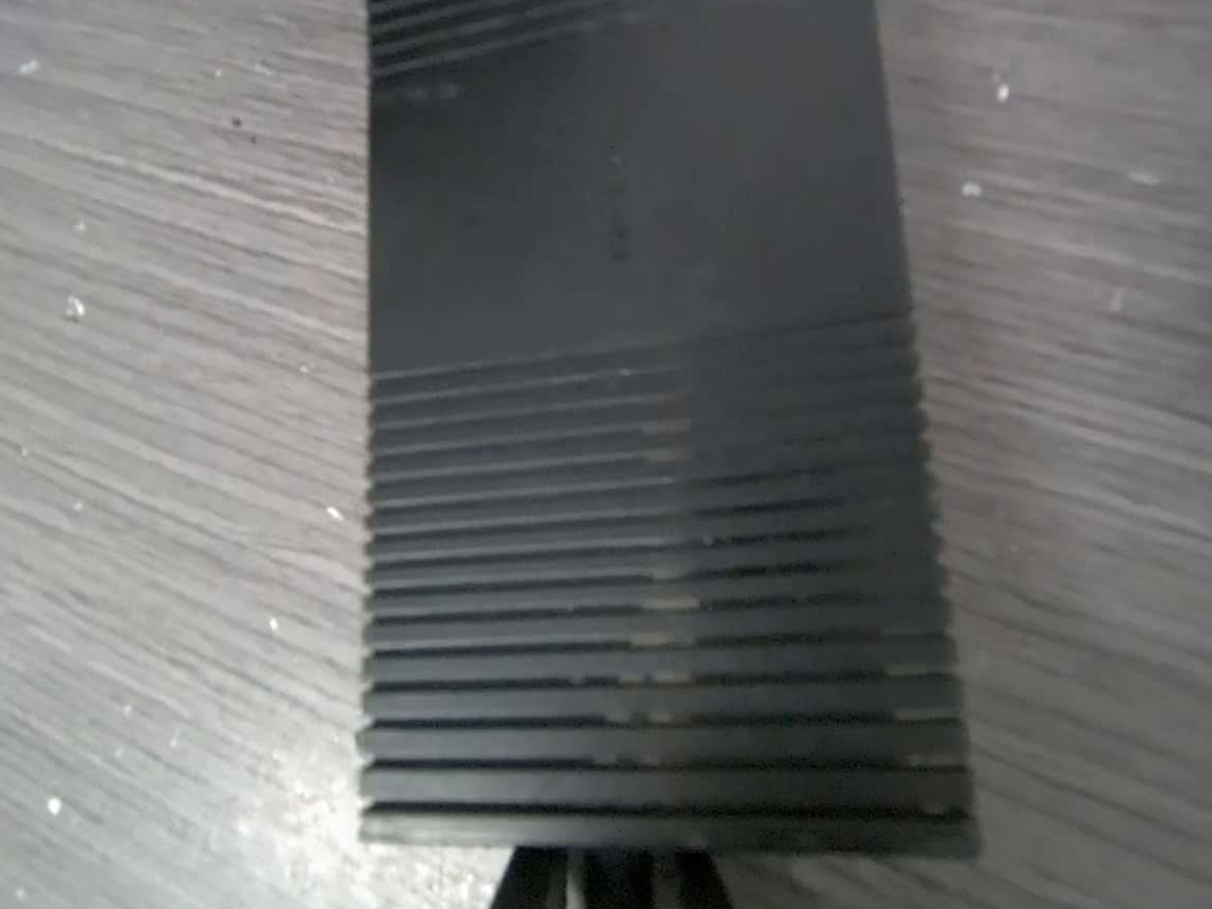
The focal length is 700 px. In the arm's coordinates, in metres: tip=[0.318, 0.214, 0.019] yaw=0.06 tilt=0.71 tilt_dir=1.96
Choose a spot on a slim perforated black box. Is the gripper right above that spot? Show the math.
Slim perforated black box: pixel (661, 642)
Where the gripper would land: (620, 811)
Offset right in the image ≈ 0.012 m
Offset up in the image ≈ 0.024 m
Image right, in the arm's axes = (cos(yaw), sin(yaw)) = (cos(0.06), sin(0.06)) = (0.998, 0.060)
Image up, in the arm's axes = (-sin(yaw), cos(yaw)) = (-0.060, 0.998)
Move = offset right · image right + offset up · image up = 0.012 · (0.998, 0.060) + 0.024 · (-0.060, 0.998) = (0.011, 0.025) m
Goal = tip + move = (0.318, 0.214) + (0.011, 0.025) = (0.329, 0.239) m
Distance to move = √(0.011² + 0.025²) = 0.027 m
Lined up (within 0.02 m)? 0.027 ≥ 0.02, so no
